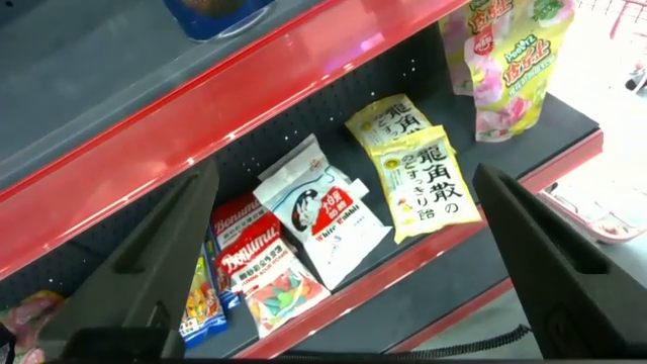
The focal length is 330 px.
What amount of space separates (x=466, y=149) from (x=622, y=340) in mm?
561

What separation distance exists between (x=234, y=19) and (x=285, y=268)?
16.42 inches

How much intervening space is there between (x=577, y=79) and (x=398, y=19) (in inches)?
43.84

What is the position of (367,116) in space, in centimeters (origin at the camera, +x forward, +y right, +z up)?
(65.3, 8.7, 14.1)

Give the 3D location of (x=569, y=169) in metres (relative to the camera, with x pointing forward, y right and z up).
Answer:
(0.554, 0.411, 0.034)

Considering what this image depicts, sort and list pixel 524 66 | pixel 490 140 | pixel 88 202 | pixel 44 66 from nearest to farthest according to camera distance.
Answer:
pixel 88 202 → pixel 44 66 → pixel 524 66 → pixel 490 140

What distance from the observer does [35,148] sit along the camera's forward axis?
18.6 centimetres

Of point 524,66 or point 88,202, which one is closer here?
point 88,202

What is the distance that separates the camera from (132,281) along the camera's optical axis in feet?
0.254

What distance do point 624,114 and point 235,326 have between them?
50.44 inches

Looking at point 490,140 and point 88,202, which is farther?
point 490,140

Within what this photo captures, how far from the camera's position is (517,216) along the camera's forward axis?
0.103m

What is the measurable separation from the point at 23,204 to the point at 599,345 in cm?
24.9

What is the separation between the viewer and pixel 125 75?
0.199m

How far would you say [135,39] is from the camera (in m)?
0.225

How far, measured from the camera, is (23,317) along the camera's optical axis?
662mm

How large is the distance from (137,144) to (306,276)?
15.30 inches

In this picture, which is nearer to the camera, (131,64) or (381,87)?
(131,64)

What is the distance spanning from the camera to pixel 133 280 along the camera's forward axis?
0.254 ft

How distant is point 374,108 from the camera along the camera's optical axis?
0.658 m

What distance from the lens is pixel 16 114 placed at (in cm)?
22.3

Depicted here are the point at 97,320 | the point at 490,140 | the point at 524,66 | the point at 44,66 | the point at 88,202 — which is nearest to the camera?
the point at 97,320

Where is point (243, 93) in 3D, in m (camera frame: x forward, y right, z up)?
(0.187, -0.044, 0.054)
